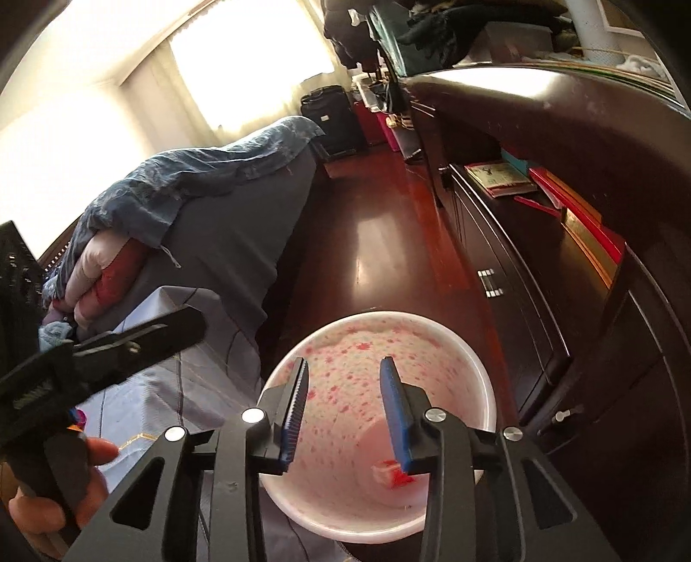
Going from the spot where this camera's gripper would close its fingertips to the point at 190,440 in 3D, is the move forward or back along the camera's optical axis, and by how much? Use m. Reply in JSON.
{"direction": "back", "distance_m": 0.064}

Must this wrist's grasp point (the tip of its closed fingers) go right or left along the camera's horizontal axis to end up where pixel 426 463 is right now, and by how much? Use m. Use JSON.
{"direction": "right", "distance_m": 0.024}

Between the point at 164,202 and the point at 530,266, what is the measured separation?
72.6 cm

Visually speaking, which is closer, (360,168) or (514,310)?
(514,310)

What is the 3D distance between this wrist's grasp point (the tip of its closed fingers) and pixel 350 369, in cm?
20.1

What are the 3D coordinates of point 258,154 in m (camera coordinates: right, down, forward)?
(-0.337, -0.583, 0.937)

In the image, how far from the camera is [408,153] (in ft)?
5.323

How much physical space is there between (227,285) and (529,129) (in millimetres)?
737

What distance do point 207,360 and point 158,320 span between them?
362 mm

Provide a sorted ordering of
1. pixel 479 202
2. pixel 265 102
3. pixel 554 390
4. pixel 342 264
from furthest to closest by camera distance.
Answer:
pixel 265 102 → pixel 342 264 → pixel 479 202 → pixel 554 390

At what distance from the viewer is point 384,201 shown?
4.529 feet

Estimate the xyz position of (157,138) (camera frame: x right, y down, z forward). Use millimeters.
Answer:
(-2322, -1999, 2286)

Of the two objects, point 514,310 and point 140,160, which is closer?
point 514,310

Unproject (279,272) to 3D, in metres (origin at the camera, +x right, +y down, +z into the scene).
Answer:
(-0.296, -0.120, 1.248)

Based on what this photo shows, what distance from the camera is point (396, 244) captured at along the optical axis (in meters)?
1.072

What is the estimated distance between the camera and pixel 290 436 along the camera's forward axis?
77 mm

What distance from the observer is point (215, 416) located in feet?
0.993

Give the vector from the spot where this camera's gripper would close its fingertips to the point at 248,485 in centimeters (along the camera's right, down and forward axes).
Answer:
(-2.4, 1.0, -7.9)

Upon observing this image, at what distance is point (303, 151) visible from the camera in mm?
1434

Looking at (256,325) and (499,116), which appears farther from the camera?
(256,325)

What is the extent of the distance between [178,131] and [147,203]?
3014 millimetres

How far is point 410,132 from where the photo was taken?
145.4cm

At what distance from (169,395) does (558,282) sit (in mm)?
503

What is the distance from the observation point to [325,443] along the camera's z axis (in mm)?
324

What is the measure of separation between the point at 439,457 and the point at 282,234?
1079 millimetres

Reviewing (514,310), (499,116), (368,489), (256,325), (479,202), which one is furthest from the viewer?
(256,325)

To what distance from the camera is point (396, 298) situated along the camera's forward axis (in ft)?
2.856
